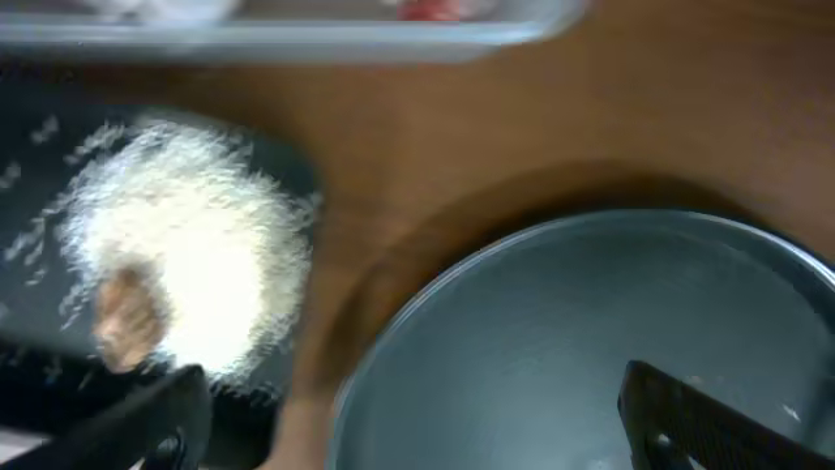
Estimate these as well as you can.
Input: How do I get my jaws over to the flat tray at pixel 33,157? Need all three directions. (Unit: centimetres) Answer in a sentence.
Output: In the tool frame, the flat tray at pixel 33,157 is offset from the fingertips by 21.0 cm to the left, 1.0 cm up and 15.3 cm forward.
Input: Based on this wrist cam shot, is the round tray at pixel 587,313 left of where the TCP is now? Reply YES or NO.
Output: NO
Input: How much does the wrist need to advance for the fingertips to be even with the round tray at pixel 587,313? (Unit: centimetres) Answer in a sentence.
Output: Looking down the gripper's axis, the fingertips are behind the round tray at pixel 587,313 by 13.6 cm.
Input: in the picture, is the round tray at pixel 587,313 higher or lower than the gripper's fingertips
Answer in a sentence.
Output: The round tray at pixel 587,313 is higher in the picture.
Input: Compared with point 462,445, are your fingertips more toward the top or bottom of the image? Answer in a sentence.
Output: The fingertips are closer to the top edge than point 462,445.
